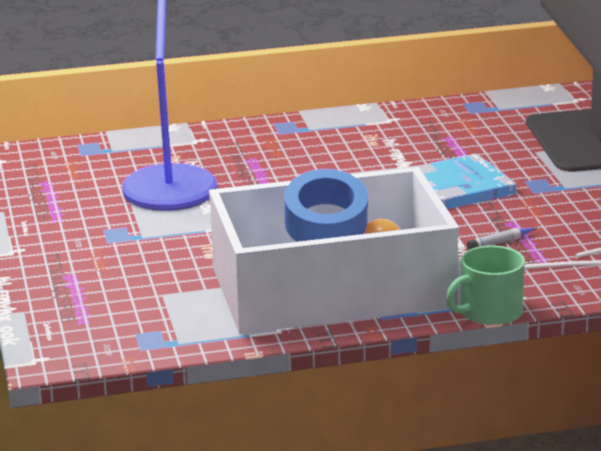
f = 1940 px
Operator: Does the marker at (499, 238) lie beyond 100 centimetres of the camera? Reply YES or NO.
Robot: YES
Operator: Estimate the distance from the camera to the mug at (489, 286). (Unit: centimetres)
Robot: approximately 255 centimetres
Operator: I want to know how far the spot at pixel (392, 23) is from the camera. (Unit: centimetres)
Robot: approximately 567 centimetres
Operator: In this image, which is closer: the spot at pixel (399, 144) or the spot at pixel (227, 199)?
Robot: the spot at pixel (227, 199)
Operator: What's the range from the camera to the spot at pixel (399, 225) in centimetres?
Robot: approximately 277 centimetres
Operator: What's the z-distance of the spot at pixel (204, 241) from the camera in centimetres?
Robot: approximately 282 centimetres
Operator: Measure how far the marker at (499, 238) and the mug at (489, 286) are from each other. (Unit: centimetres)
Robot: approximately 24 centimetres
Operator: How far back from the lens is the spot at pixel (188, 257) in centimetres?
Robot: approximately 277 centimetres
